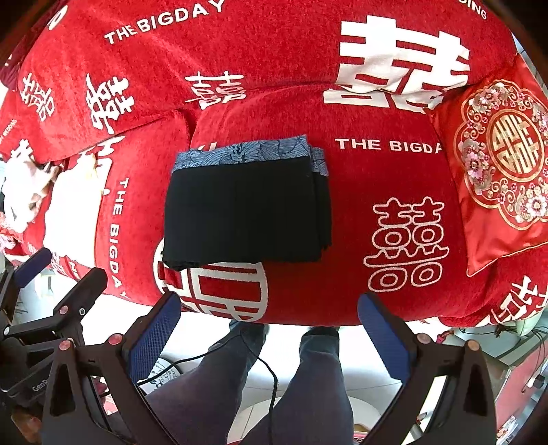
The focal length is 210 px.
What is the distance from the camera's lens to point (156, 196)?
0.431 metres

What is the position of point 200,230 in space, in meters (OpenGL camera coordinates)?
(-0.109, 0.002, -0.319)

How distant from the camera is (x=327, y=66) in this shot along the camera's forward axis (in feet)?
1.054

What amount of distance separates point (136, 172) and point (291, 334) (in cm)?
78.9

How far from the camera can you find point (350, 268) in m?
0.335

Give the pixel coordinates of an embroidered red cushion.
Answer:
(497, 164)

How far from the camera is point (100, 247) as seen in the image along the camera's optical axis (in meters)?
0.429

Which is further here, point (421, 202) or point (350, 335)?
point (350, 335)

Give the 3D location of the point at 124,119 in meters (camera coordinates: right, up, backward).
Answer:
(-0.408, 0.312, -0.421)

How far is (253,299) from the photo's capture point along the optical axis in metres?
0.366

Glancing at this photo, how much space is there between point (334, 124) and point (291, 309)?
0.368 metres

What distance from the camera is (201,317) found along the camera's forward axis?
88.4 centimetres

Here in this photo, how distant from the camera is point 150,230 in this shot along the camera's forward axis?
419mm

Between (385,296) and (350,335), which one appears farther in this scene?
(350,335)

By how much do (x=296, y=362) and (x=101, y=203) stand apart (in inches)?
36.39

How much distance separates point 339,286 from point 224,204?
0.758 ft

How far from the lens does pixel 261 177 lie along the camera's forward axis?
305mm
